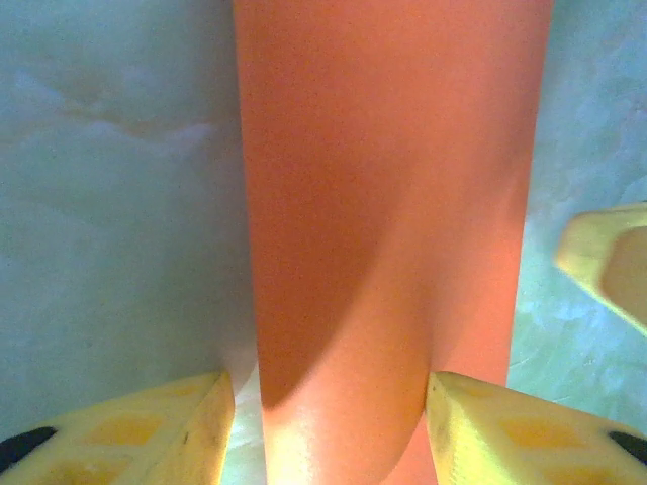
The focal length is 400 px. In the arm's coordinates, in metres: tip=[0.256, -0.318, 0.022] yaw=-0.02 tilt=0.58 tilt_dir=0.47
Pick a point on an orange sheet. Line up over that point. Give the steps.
Orange sheet: pixel (389, 111)
Where the gripper would land: (327, 365)
Error right in the image ≈ 0.015 m
Error up in the image ≈ 0.059 m
Image right, in the arm's axes = (cos(yaw), sin(yaw)) = (cos(-0.02), sin(-0.02)) = (1.000, -0.020)
Image up, in the arm's axes = (-sin(yaw), cos(yaw)) = (0.020, 1.000)
Move = error right * image right + error up * image up = 0.015 * (1.000, -0.020) + 0.059 * (0.020, 1.000) = (0.016, 0.059) m
Goal = tip + move = (0.256, -0.318) + (0.016, 0.059) = (0.272, -0.259) m
Distance to move = sqrt(0.016^2 + 0.059^2) = 0.061 m
Already lined up (within 0.02 m)? 0.061 >= 0.02, so no
